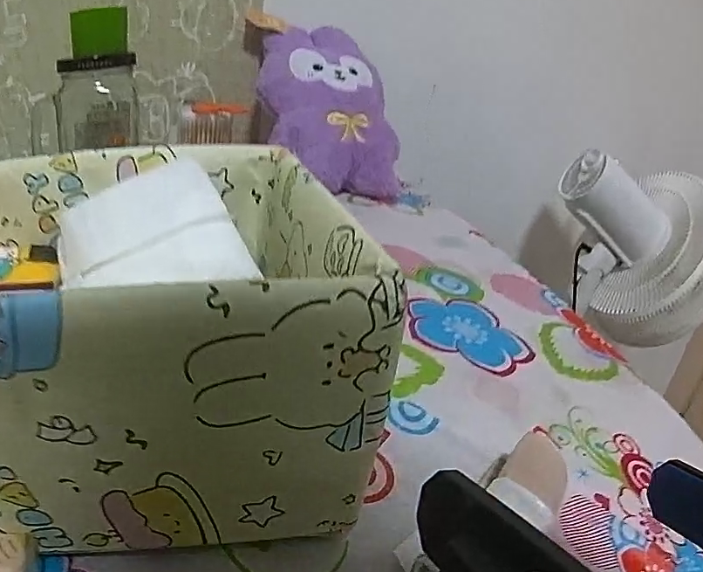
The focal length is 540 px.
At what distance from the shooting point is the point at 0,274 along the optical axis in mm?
183

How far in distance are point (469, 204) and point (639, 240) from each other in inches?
10.08

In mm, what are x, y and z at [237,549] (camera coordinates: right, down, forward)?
(-36, 86, 158)

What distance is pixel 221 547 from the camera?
0.518 ft

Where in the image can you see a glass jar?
(97, 98)

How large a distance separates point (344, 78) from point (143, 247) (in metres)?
0.412

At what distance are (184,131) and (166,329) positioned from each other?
47.3 centimetres

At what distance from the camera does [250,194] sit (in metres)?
0.254

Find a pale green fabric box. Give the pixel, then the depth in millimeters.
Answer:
(79, 386), 109 millimeters

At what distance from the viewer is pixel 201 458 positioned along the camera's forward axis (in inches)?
5.09

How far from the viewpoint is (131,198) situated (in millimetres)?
206

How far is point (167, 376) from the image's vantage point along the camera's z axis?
114 mm

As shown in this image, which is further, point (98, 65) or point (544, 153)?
point (544, 153)

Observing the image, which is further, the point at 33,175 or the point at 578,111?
the point at 578,111

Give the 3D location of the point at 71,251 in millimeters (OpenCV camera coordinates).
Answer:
(-107, -18, 190)

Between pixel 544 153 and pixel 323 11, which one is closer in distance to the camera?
pixel 323 11

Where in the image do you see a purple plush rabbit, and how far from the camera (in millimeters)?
[332, 106], 520 millimeters

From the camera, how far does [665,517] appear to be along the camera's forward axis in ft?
0.438

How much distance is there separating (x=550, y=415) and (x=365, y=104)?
38.0 centimetres

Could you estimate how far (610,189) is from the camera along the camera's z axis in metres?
0.648
